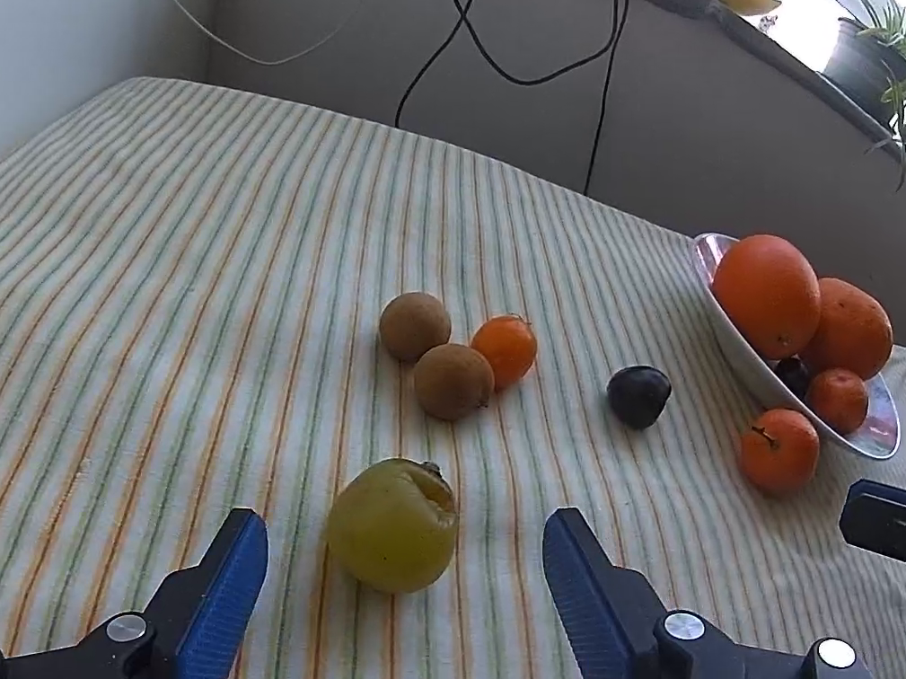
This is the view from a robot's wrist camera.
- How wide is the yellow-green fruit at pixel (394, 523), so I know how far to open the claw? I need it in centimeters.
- 3.1 centimetres
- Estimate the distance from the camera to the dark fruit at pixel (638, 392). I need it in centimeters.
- 20.3 centimetres
